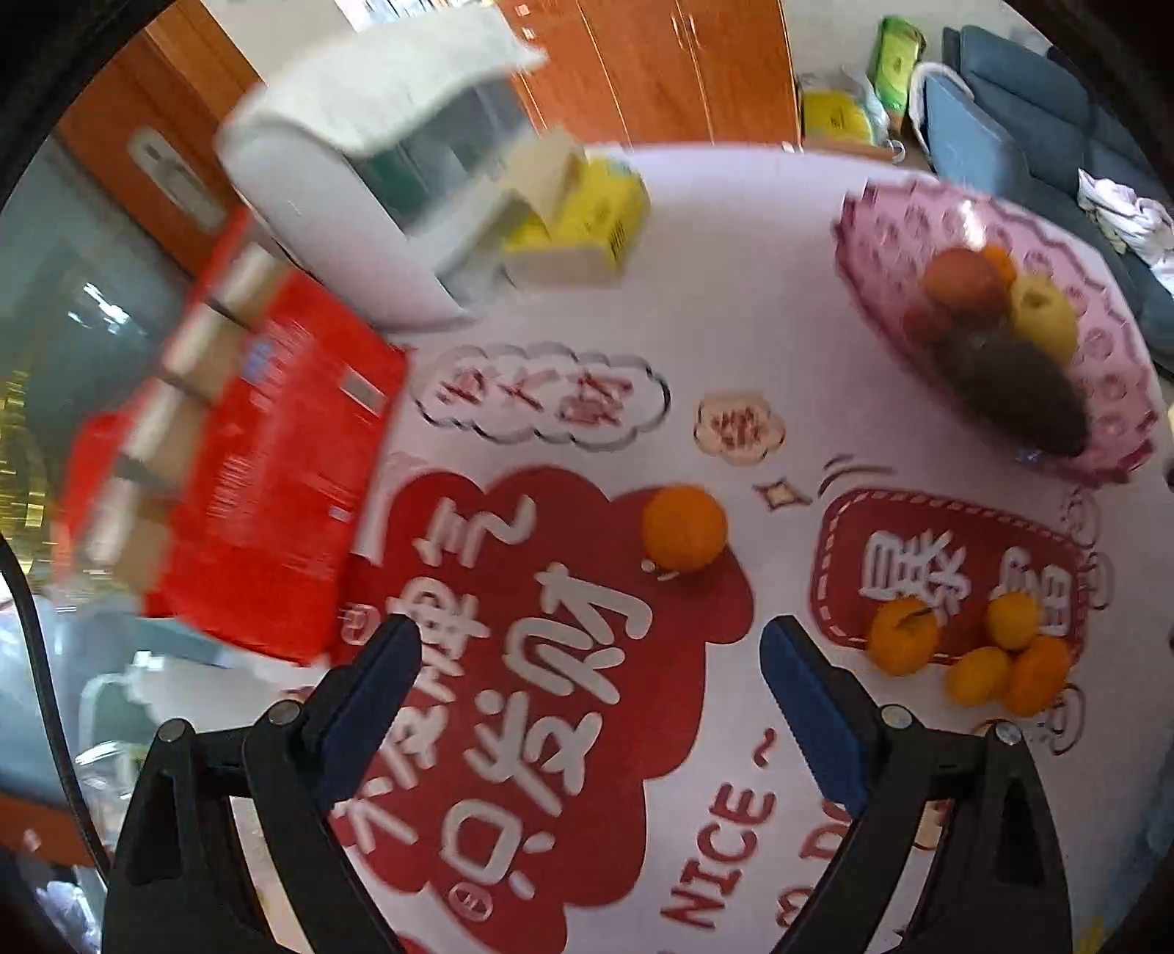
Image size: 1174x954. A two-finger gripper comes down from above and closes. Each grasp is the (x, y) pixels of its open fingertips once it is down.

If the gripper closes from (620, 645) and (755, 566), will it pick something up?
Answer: No

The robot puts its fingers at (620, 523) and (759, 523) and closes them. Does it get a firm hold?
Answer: Yes

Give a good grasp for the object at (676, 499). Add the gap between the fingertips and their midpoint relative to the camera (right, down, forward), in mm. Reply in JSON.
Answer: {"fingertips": [[630, 556], [745, 519]], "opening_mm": 67, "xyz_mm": [56, 22, 239]}

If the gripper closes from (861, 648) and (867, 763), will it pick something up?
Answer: No

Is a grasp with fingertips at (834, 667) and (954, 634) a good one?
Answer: Yes

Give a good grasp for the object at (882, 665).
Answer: [[883, 583], [905, 696]]

